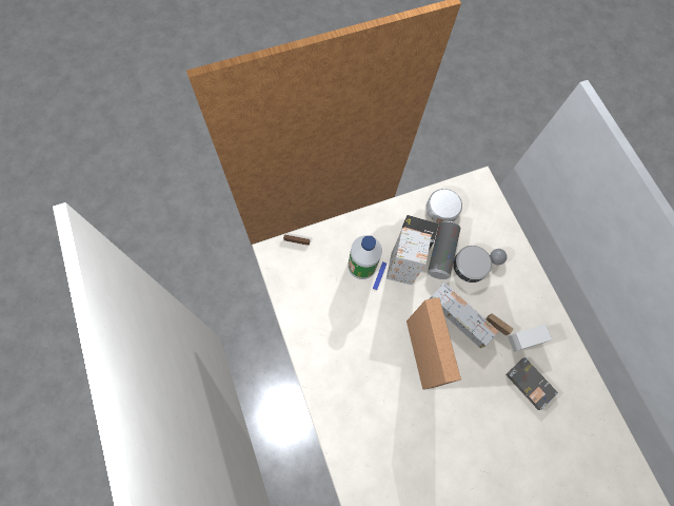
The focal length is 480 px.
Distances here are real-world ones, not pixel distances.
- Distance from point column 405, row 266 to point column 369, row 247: 0.10 m
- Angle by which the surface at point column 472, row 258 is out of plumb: 90°
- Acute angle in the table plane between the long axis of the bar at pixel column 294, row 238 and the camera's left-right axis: 11°
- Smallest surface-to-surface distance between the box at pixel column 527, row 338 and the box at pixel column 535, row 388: 0.02 m
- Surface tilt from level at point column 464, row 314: 0°
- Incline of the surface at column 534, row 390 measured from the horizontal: 1°
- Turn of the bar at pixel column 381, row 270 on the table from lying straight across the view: 69°
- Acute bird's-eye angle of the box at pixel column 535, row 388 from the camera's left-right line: 50°
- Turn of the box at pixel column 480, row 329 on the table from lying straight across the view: 44°
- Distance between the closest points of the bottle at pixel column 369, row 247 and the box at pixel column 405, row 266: 0.03 m
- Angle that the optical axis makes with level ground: 70°
